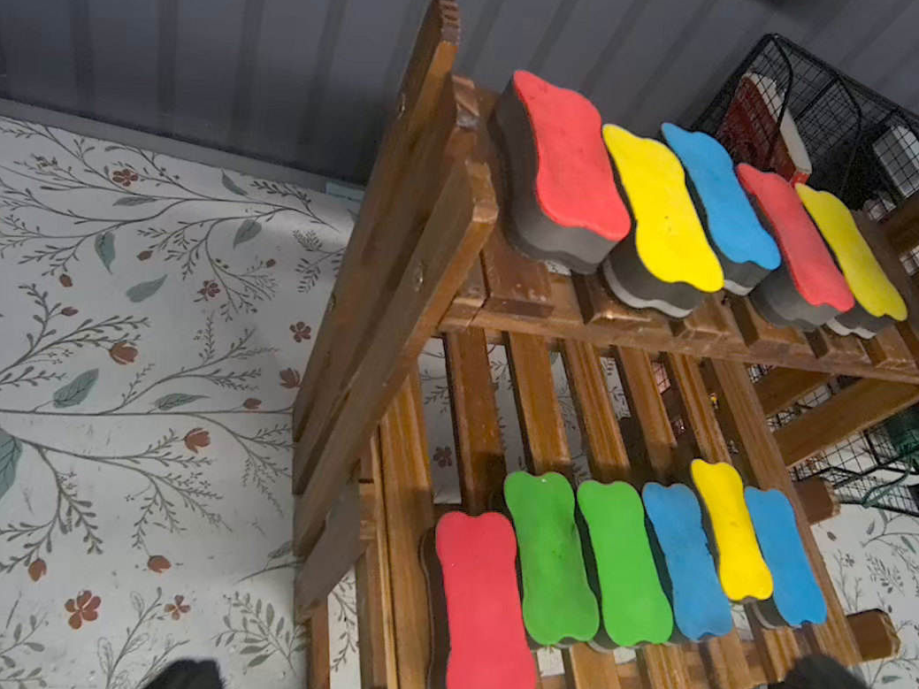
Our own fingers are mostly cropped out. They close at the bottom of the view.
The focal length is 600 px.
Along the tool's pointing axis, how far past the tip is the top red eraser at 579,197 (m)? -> 0.125 m
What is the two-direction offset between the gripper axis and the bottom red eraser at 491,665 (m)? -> Left 0.001 m; down 0.110 m
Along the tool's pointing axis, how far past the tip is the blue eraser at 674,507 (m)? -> 0.173 m
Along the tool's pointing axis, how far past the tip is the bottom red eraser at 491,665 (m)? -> 0.086 m
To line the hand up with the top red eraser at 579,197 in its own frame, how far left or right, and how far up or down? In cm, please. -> Right 2.7 cm; up 4.4 cm
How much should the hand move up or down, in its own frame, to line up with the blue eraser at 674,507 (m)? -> Down 0.114 m
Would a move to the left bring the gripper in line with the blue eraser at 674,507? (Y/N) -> N
